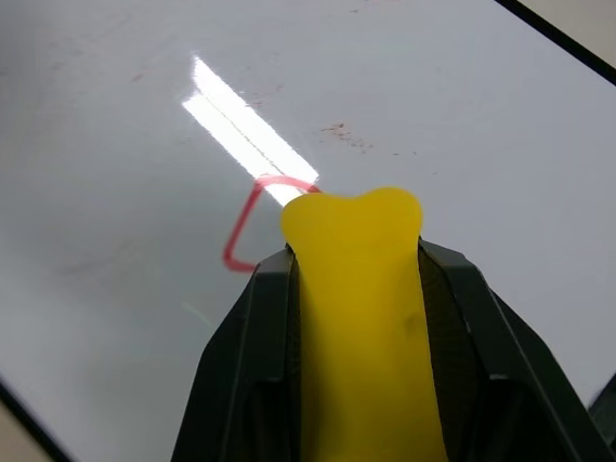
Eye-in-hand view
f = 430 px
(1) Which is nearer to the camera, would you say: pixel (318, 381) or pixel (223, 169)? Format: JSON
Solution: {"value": "pixel (318, 381)"}
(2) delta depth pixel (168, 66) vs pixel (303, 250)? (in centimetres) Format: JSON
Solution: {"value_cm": 4.8}
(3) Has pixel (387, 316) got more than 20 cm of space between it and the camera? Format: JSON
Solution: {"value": false}
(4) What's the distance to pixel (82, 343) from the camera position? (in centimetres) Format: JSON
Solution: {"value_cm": 12.3}
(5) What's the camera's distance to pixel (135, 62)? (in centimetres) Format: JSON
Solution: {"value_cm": 14.1}
